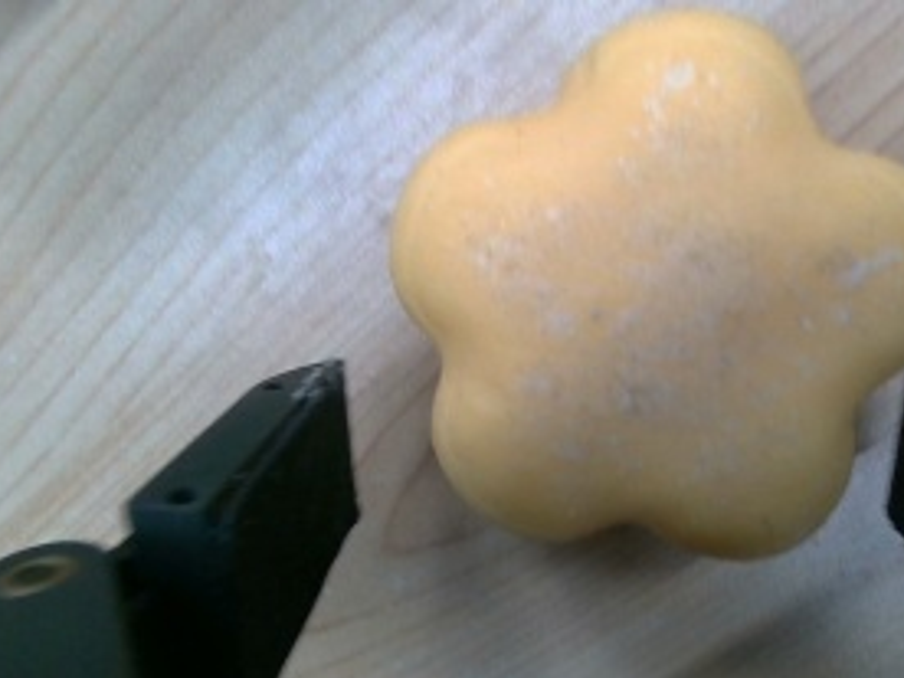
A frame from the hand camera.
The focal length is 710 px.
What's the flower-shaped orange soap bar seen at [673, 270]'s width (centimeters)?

5.4 centimeters

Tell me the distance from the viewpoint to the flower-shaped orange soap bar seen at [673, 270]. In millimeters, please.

70 millimeters

